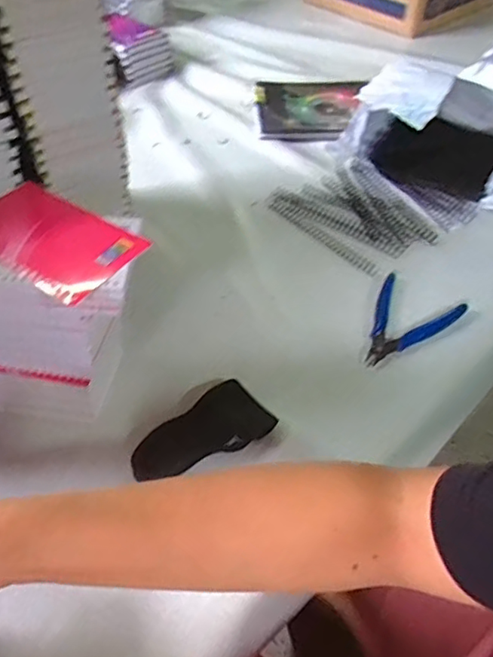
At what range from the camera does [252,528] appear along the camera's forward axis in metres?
0.274

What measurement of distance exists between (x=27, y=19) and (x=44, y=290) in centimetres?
21.9

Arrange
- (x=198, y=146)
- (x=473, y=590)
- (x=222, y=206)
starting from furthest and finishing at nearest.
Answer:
(x=198, y=146), (x=222, y=206), (x=473, y=590)

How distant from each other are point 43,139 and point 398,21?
79.4cm

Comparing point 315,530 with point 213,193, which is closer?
point 315,530

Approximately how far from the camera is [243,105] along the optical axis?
0.842 metres

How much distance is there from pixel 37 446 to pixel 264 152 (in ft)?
1.647

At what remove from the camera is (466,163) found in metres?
0.696

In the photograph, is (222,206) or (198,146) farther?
(198,146)

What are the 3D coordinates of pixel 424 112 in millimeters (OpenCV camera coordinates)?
(197, -241, 647)

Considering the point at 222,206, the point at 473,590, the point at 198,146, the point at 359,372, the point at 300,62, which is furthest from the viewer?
the point at 300,62

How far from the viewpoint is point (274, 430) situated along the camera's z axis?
468 millimetres

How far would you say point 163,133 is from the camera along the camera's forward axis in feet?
2.648

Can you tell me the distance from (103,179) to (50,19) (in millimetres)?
149

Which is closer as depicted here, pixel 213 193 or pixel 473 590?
pixel 473 590

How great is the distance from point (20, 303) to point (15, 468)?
0.469 ft

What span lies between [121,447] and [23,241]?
0.176 metres

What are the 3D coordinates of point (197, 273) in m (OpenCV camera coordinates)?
(-0.053, -0.060, 0.616)

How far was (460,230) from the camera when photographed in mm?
653

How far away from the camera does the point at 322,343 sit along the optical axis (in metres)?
0.542

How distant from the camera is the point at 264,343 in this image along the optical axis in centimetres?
54.1

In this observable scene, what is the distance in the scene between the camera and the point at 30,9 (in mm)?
426

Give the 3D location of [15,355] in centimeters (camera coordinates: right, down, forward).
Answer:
(-18.1, 2.1, 44.0)
